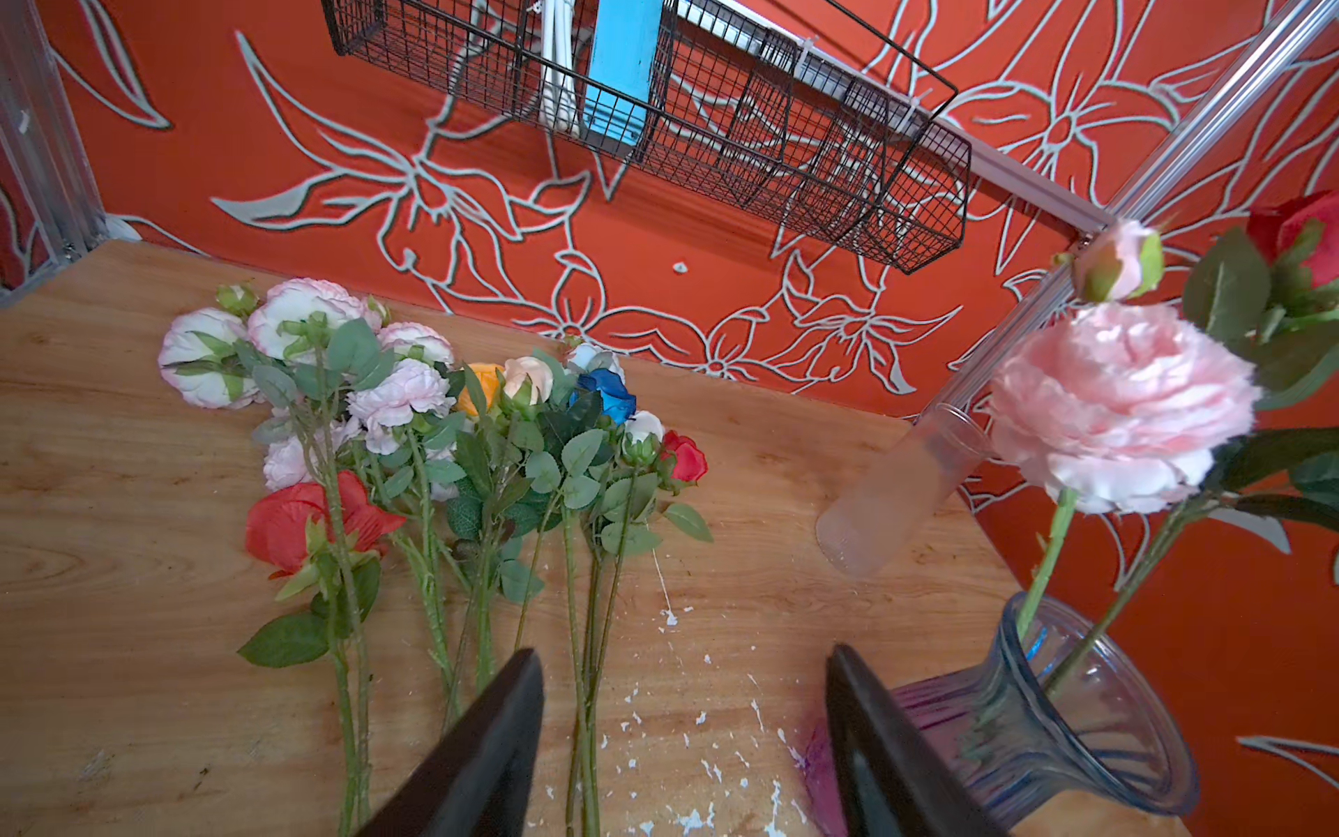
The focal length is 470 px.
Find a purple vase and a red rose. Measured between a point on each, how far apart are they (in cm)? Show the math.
Purple vase: at (1025, 745), depth ≈ 23.9 cm
Red rose: at (690, 463), depth ≈ 51.8 cm
Gap in the image plane ≈ 19.3 cm
Depth gap = 51.8 - 23.9 = 27.9 cm
Total distance = √(gap in the image plane² + depth gap²) = √(19.3² + 27.9²) = 33.9 cm
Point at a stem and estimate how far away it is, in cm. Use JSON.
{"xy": [1034, 602], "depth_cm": 26.2}
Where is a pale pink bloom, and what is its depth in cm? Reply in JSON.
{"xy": [1118, 393], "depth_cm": 17.5}
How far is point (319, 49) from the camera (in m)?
0.441
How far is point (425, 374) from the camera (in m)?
0.389
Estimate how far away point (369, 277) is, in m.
0.577
